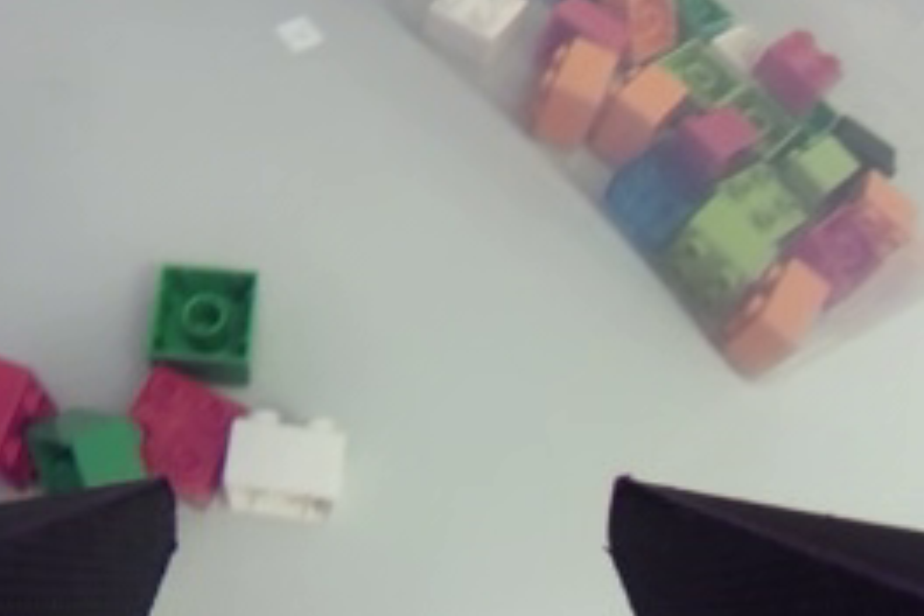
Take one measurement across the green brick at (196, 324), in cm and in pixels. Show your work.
Physical span ≈ 3.2 cm
Edge pixels: (153, 320), (251, 329)
Span in the image = √((251 - 153)² + (329 - 320)²) = 98 px
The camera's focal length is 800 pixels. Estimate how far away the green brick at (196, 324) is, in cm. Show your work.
Depth = focal length · physical span / span in the image = 800 · 3.2 / 98 = 26.1 cm
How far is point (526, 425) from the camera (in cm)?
26.2
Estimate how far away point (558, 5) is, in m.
0.255
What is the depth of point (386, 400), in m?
0.259
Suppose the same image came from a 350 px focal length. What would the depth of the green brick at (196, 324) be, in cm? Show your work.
Depth = focal length · physical span / span in the image = 350 · 3.2 / 98 = 11.4 cm
